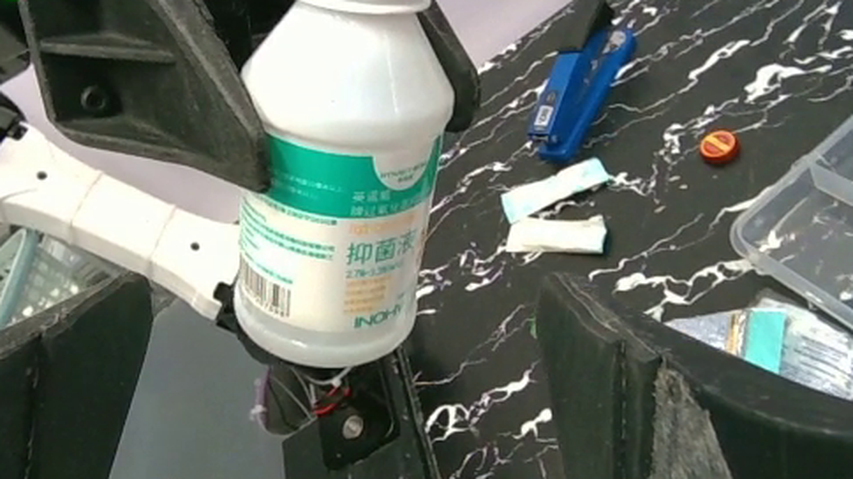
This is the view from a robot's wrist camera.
1. If the frame stays fixed, which way must the picture move to put the orange cap at pixel (721, 145) in the centre, left or right? Answer in JSON.
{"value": "left"}
2. If the orange cap at pixel (721, 145) is going to bump into the white bottle at pixel (349, 85) by moving sideways, it has to move which way in the picture, right or left? Answer in JSON.
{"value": "left"}
3. If an ultrasonic sensor beside the lens pinged both, which echo would return first: the orange cap at pixel (721, 145) or the white bottle at pixel (349, 85)? Answer in JSON.
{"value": "the white bottle"}
